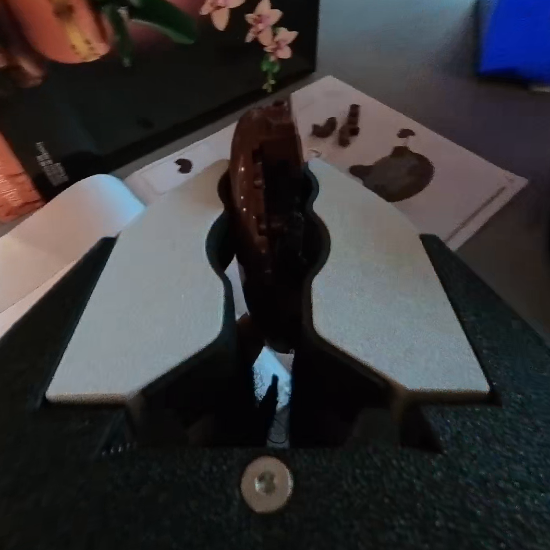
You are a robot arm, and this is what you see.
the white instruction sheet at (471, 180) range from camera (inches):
10.6
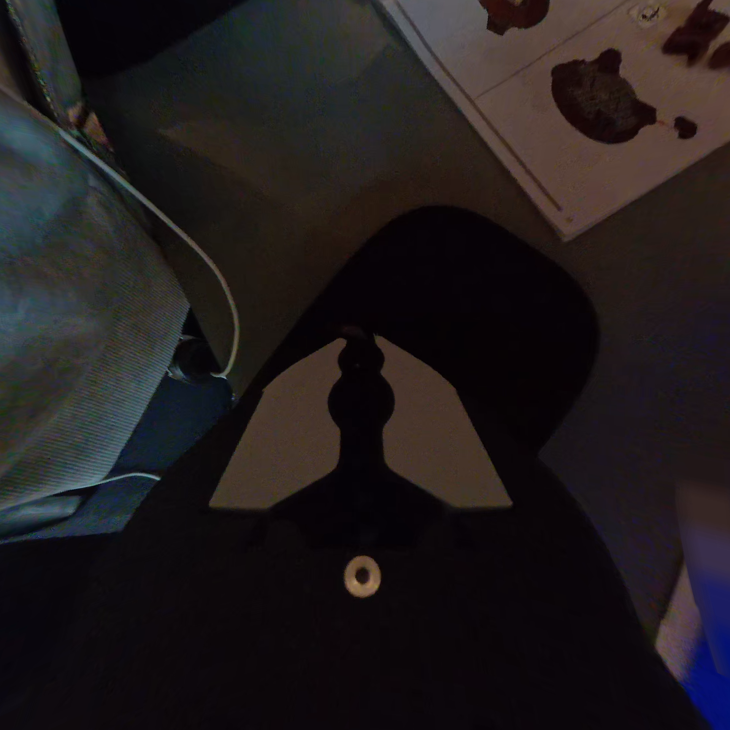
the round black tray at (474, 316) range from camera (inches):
5.7
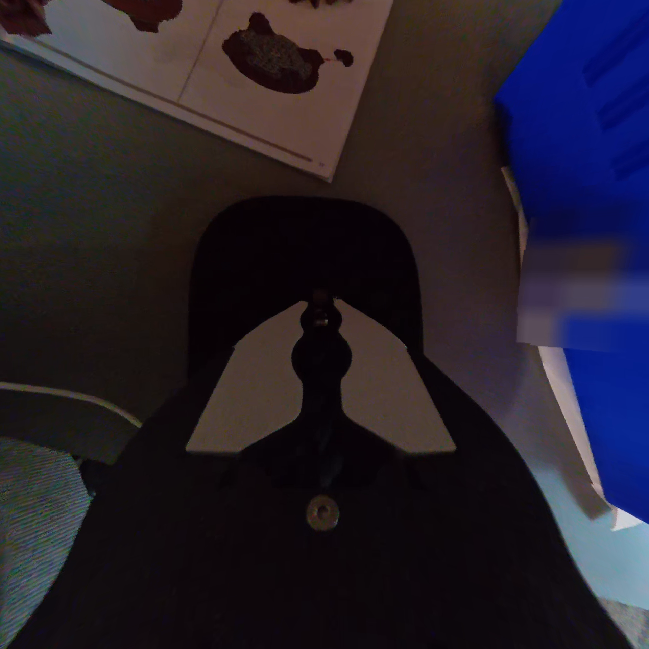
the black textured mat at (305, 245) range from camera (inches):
5.8
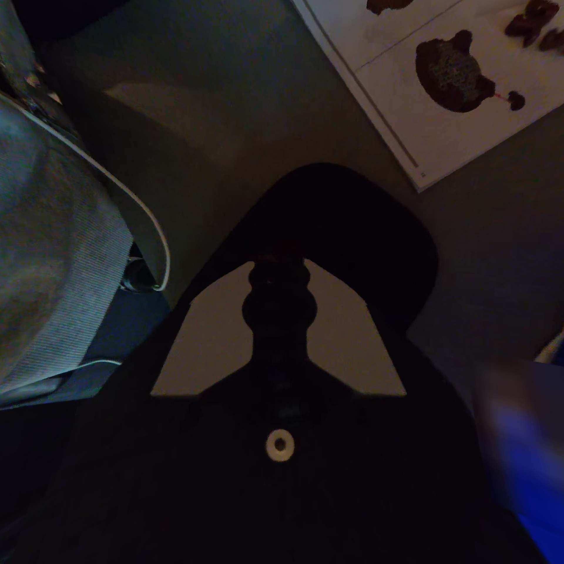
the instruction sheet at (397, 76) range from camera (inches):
6.5
